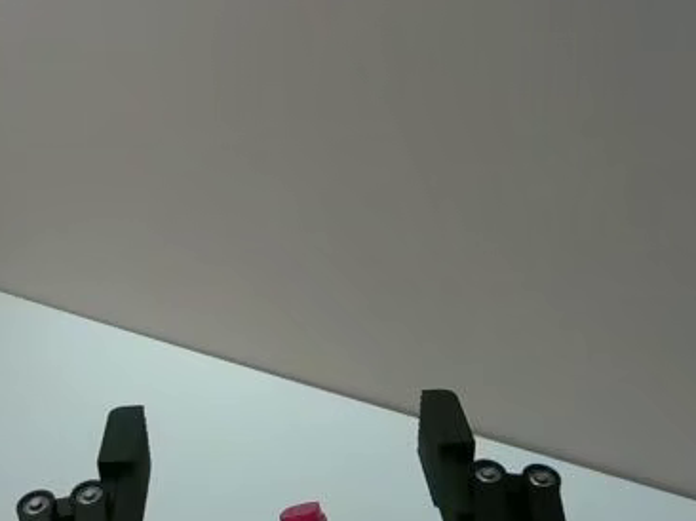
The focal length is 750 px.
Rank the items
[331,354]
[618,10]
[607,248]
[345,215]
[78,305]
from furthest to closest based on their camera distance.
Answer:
[78,305] > [331,354] > [345,215] > [607,248] > [618,10]

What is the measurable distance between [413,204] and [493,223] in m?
0.045

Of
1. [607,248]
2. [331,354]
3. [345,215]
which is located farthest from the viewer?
[331,354]

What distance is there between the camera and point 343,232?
0.456 meters

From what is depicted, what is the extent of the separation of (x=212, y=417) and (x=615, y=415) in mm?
283

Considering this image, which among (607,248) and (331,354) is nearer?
(607,248)

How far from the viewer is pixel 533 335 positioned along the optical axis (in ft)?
1.392

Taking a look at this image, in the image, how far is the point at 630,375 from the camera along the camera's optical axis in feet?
1.329

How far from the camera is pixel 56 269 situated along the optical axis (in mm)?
690

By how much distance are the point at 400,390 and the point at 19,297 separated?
45.3 centimetres

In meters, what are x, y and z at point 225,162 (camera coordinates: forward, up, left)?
(0.478, 0.064, 0.080)

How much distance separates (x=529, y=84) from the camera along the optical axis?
339mm

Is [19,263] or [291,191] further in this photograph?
[19,263]

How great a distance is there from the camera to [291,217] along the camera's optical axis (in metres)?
0.473

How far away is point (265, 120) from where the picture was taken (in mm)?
437

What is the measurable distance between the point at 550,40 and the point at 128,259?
39.9 cm

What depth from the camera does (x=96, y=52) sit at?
19.20 inches

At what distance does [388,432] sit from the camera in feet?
1.697

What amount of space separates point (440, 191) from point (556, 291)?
78 mm

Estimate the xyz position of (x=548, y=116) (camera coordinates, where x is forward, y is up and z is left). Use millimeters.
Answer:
(343, 65, -90)

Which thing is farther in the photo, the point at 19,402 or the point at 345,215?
the point at 19,402

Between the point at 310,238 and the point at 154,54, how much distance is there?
0.153 metres

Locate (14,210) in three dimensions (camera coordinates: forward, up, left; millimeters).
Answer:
(678, 47, 315)
